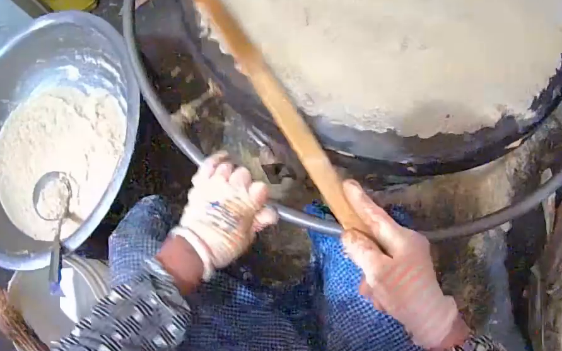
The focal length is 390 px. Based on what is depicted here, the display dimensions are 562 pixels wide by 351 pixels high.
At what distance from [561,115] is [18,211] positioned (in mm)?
1050

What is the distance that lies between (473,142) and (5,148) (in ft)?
3.18

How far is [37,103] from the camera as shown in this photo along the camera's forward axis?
79.8cm

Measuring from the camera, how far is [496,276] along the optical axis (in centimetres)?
83.7

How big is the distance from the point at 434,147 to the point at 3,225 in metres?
0.88

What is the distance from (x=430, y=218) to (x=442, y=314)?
26.19 inches

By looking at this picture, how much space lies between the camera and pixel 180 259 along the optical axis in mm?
418

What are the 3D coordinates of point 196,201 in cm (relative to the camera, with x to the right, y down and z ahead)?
(-10.1, 3.0, 45.5)

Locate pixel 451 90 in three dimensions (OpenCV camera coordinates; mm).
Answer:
(210, -106, 438)

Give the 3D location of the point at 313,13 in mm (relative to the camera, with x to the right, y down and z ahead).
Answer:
(42, -211, 472)

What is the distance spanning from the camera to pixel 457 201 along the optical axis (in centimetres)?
92.2

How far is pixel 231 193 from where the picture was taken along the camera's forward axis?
1.463 feet

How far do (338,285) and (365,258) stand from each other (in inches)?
6.36

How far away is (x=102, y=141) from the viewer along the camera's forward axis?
77.3cm

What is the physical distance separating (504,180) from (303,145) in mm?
760

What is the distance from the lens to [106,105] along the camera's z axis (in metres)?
0.80

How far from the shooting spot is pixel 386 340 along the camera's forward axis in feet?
1.42

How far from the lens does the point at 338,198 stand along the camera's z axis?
1.278ft
